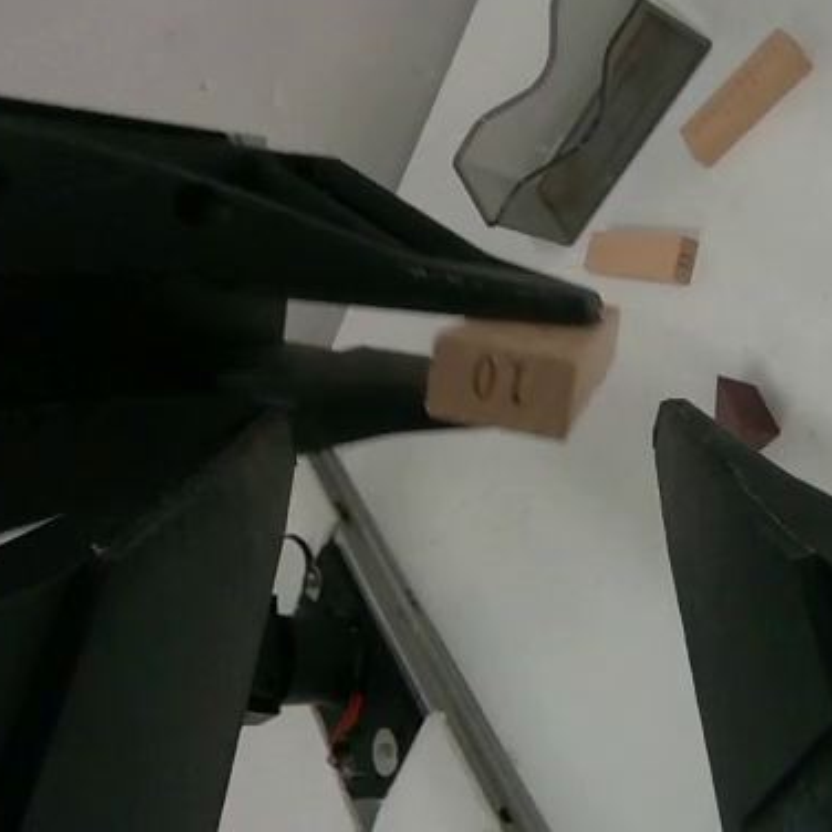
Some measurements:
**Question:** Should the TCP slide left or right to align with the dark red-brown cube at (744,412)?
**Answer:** I'm going with right.

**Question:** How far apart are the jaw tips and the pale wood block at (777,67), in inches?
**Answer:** 13.9 in away.

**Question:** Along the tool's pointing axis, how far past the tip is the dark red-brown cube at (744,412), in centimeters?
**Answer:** Approx. 13.9 cm.

